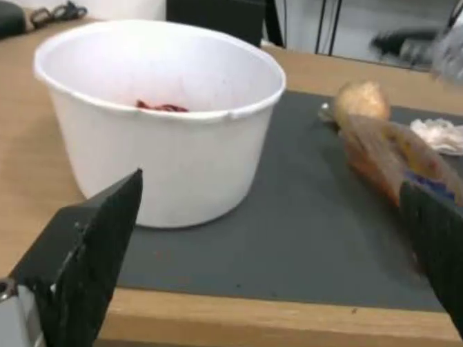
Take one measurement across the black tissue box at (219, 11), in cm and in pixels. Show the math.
Real size ≈ 19.9 cm
Edge pixels: (166, 0), (263, 20)
Size in pixels = √((263 - 166)² + (20 - 0)²) = 99 px
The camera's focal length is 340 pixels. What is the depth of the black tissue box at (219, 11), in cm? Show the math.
Depth = focal length · real size / size in pixels = 340 · 19.9 / 99 = 68.3 cm
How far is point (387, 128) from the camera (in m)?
0.441
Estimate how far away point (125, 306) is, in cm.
25.6
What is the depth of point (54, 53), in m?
0.324
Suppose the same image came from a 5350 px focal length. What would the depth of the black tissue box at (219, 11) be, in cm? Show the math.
Depth = focal length · real size / size in pixels = 5350 · 19.9 / 99 = 1075.4 cm
